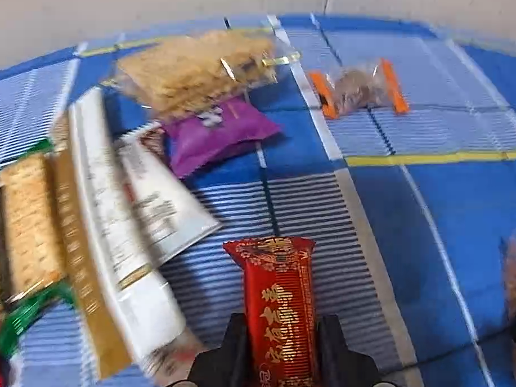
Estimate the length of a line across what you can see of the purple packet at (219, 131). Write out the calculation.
True span ≈ 4.7 cm
Opposite edges: (171, 151), (262, 114)
Span in the image = √((262 − 171)² + (151 − 114)²) = 98 px
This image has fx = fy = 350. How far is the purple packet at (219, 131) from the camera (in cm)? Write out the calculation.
Distance from the camera = focal length × true span / span in the image = 350 × 4.7 / 98 = 16.8 cm
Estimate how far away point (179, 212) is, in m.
0.140
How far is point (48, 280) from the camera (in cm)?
11.9
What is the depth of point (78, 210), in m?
0.133
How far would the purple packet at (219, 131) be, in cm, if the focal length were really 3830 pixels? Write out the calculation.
Distance from the camera = focal length × true span / span in the image = 3830 × 4.7 / 98 = 183.7 cm
